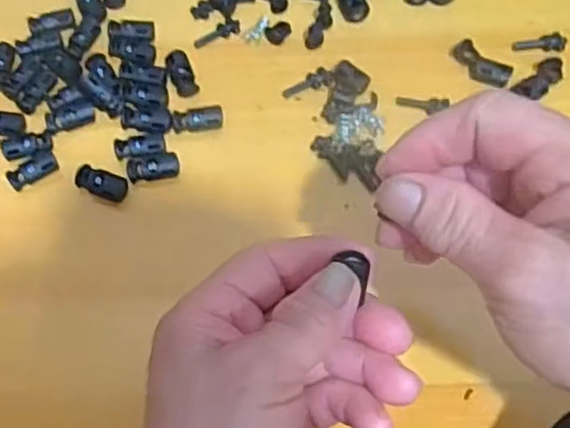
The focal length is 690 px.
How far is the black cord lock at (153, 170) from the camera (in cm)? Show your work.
Endpoints: (126, 173), (179, 163)
Real size ≈ 2.9 cm
Size in the image = √((179 − 126)² + (173 − 163)²) = 54 px
Distance = focal length × real size ÷ size in the image = 690 × 2.9 ÷ 54 = 37.1 cm
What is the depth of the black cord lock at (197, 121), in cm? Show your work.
Endpoints: (171, 124), (223, 116)
Real size ≈ 2.8 cm
Size in the image = √((223 − 171)² + (124 − 116)²) = 53 px
Distance = focal length × real size ÷ size in the image = 690 × 2.8 ÷ 53 = 36.5 cm
